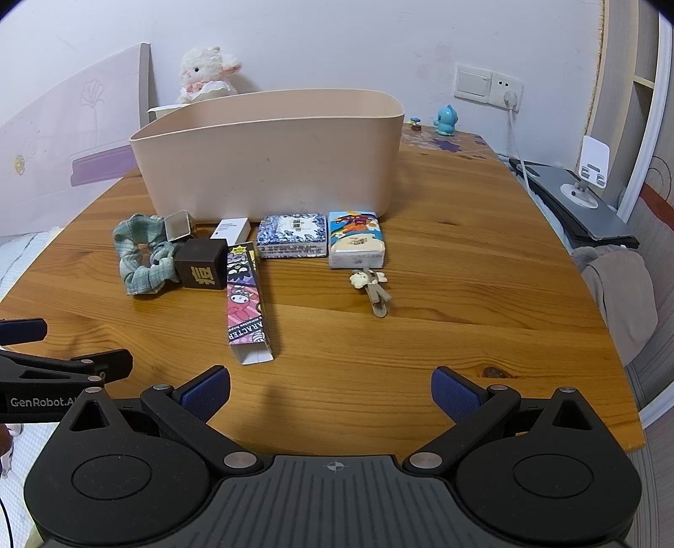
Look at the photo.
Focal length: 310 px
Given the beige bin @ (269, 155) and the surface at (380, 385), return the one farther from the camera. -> the beige bin @ (269, 155)
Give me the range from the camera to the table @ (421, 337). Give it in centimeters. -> 23.2 cm
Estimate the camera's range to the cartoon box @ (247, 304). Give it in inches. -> 8.8 in
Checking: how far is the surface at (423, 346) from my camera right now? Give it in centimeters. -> 22.5 cm
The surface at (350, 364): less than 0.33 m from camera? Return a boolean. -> true
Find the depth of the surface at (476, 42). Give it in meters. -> 0.503 m
